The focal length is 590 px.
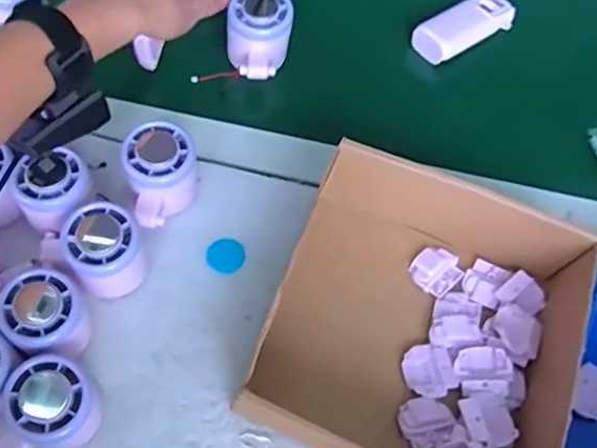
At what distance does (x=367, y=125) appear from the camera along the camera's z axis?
0.913 m

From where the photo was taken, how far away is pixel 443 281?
469 mm

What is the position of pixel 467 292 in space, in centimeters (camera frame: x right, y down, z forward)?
(12.7, 5.5, 46.9)

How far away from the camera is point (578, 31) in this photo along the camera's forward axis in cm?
83.1

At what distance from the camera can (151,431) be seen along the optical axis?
391 millimetres

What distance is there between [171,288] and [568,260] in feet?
0.959

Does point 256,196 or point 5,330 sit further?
point 256,196

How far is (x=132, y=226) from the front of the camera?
1.321 ft

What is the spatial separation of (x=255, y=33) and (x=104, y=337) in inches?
11.36

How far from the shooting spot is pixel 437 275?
18.42 inches

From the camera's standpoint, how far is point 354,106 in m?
0.911

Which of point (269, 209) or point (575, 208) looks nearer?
point (269, 209)

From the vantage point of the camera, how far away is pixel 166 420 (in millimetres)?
396

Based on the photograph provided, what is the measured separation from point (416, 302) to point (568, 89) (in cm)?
50.2

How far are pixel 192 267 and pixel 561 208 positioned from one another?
1.037 ft

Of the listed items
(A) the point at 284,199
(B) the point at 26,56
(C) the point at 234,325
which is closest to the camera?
(B) the point at 26,56

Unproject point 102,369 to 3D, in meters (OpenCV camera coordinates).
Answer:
(-0.142, 0.105, 0.399)

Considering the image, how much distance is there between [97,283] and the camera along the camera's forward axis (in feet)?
1.377

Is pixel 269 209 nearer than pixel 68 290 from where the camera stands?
No

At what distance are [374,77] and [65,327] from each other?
65.2 cm

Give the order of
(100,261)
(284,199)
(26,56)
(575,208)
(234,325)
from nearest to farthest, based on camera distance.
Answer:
(26,56) → (100,261) → (234,325) → (284,199) → (575,208)

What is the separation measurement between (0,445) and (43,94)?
0.742 feet

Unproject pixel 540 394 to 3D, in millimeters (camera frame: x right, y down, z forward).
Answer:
(161, 117, 412)
